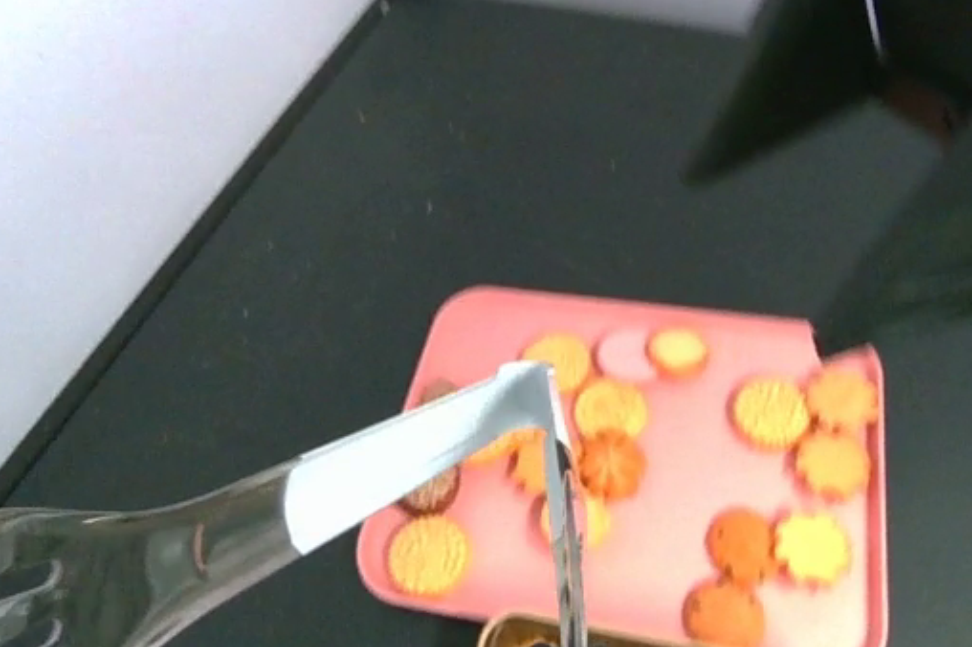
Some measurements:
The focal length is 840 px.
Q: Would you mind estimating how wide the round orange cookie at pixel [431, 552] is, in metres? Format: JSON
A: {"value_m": 0.049}
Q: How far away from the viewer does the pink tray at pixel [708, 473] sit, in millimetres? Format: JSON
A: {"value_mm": 514}
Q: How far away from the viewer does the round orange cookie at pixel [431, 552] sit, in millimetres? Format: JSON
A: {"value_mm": 491}
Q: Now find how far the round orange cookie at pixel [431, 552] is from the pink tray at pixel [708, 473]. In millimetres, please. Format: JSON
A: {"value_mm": 174}
